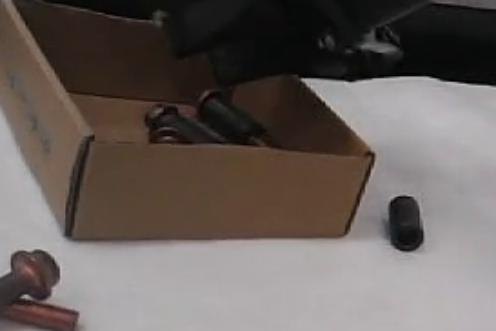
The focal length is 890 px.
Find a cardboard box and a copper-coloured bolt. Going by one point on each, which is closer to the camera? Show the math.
Cardboard box: pixel (77, 75), depth ≈ 50.9 cm
Copper-coloured bolt: pixel (33, 275), depth ≈ 33.4 cm
Depths: 33.4 < 50.9
Answer: copper-coloured bolt
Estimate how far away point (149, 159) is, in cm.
38.8
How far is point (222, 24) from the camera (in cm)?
44.2
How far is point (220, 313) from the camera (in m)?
0.386
